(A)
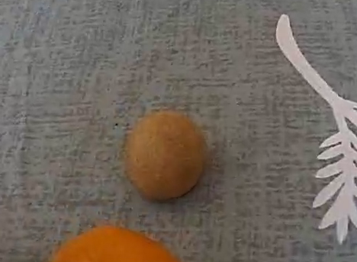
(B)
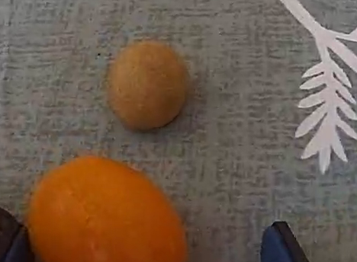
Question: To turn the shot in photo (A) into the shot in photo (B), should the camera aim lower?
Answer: Yes

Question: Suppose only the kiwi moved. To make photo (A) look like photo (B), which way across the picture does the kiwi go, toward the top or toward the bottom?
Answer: Toward the top

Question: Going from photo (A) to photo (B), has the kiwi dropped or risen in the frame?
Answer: Risen

